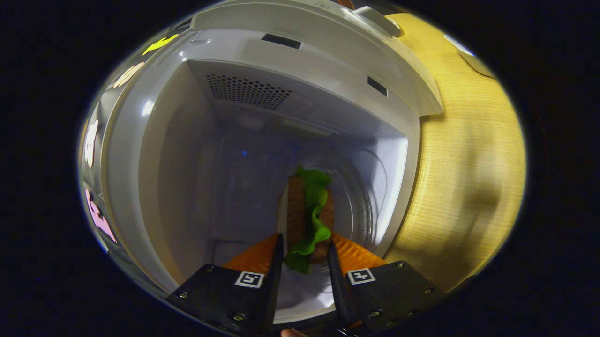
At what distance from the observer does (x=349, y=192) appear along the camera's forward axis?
0.551ft

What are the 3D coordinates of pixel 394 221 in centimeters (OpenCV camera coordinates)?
(9.3, 5.7, 12.1)

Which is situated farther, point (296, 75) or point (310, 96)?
point (310, 96)

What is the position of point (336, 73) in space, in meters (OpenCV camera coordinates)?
(0.021, -0.066, 0.069)

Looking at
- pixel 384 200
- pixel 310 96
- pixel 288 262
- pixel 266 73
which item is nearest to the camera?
pixel 266 73

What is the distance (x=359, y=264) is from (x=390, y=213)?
0.225 feet

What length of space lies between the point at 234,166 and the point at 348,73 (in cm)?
27.5

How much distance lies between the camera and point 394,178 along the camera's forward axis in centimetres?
12.0

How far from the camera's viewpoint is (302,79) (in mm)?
64

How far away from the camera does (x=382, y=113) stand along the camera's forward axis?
0.295 feet

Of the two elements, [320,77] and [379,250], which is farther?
[379,250]

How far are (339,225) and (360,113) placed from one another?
147 mm

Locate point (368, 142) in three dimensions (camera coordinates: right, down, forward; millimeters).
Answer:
(73, -36, 148)

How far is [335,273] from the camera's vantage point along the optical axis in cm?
6.9

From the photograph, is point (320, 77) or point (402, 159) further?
point (402, 159)

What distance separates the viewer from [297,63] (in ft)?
0.198

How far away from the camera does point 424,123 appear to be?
0.124 metres

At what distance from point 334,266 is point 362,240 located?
0.079 m

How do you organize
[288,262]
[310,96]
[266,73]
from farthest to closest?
1. [288,262]
2. [310,96]
3. [266,73]

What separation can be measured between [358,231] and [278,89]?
6.65 inches

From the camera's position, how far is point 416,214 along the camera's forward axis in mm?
124

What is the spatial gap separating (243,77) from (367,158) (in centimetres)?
14.1

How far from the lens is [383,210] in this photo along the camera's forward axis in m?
0.125
